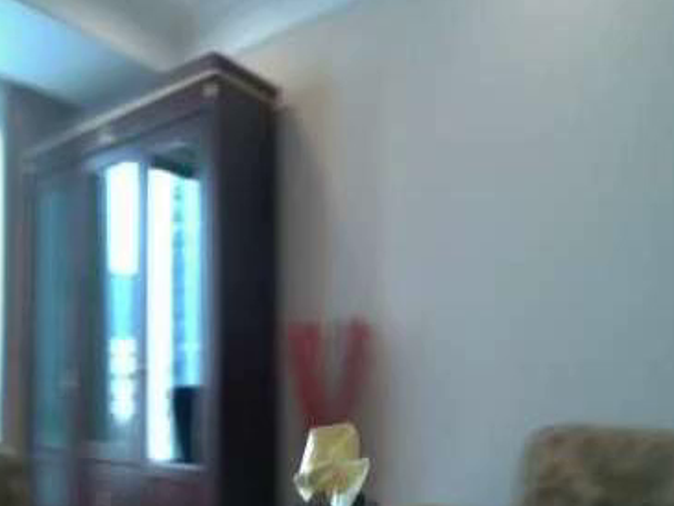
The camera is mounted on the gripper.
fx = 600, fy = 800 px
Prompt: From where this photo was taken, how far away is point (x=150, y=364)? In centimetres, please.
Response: About 269.2 centimetres from the camera.

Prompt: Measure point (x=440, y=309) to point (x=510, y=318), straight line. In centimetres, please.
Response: ~26.9 centimetres

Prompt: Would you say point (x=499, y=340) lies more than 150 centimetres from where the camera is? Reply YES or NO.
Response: YES

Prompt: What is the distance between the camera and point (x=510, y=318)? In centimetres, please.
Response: 217.5 centimetres from the camera.

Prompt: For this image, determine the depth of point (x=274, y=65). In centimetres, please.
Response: I'd say 296.4 centimetres.

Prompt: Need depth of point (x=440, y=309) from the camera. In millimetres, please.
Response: Approximately 2328 millimetres.

